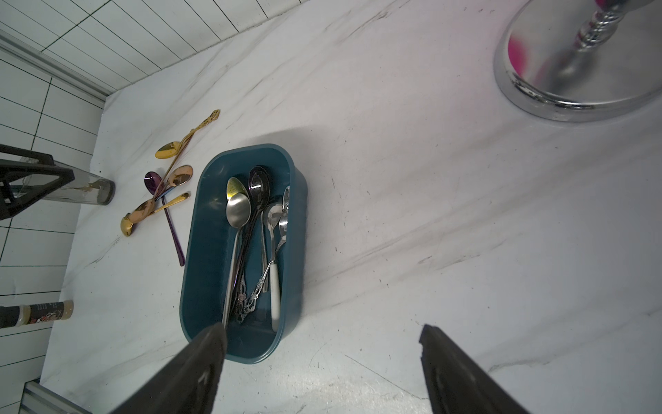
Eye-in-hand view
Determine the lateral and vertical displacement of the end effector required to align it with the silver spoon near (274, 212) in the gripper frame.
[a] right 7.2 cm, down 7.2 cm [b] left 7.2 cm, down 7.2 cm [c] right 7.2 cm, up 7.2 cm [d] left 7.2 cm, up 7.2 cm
[b]
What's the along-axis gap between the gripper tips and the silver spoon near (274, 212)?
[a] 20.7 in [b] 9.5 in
[b]
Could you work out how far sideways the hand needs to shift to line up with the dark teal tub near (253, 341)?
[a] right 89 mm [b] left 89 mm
[b]
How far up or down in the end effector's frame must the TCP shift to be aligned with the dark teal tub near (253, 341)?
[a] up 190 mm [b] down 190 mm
[b]
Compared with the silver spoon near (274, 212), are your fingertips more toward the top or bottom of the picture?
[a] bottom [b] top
[a]
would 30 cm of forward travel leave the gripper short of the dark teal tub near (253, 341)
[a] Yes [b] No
[b]
